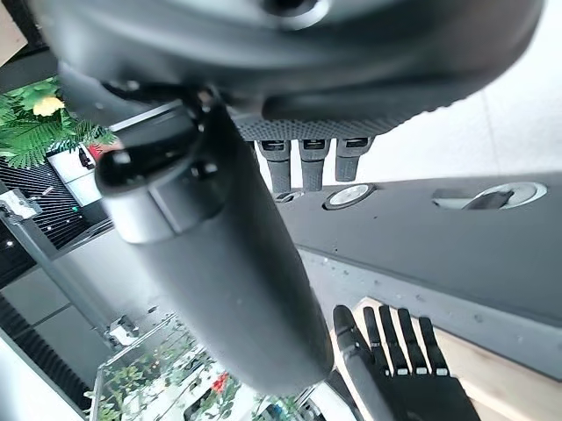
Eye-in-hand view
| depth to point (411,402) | 260 millimetres |
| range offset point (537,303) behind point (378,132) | 263 millimetres |
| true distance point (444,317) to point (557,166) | 413 millimetres |
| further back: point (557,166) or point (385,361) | point (557,166) |
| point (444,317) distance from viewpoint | 442 millimetres |
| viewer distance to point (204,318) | 62 millimetres |
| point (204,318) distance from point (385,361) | 312 millimetres |
